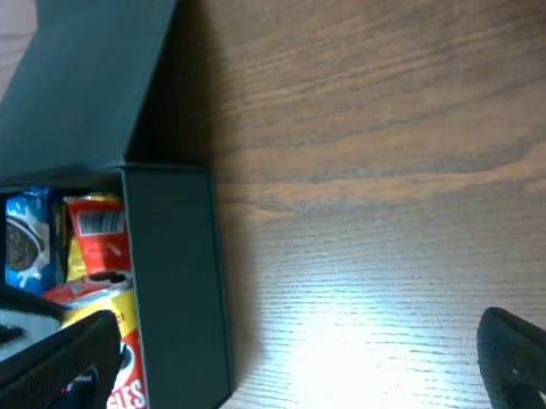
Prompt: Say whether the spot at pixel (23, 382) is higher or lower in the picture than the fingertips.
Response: Lower

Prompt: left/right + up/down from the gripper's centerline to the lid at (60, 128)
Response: Left: 6.6 inches; up: 0.4 inches

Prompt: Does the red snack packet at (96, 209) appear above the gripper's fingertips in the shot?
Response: Yes

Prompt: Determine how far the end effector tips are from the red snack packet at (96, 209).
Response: 9.5 inches

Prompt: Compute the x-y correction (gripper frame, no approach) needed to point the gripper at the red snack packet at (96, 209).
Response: Left: 6.0 inches; down: 2.0 inches

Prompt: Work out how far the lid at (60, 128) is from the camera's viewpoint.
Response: 10.3 inches

